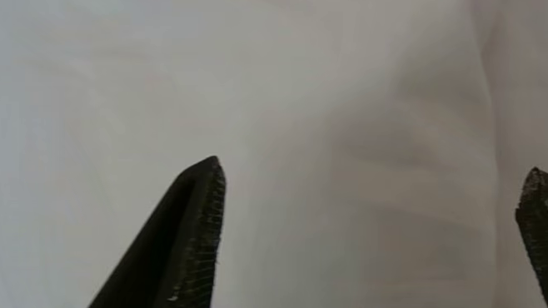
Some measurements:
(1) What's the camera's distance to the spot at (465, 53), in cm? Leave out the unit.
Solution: 18
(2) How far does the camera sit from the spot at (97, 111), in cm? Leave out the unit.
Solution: 22
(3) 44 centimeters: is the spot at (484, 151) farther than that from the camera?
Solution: No.
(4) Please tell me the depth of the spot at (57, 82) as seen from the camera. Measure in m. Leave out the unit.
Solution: 0.23
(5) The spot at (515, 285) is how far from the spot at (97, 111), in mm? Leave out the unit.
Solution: 173
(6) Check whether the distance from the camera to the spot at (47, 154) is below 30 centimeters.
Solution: Yes.
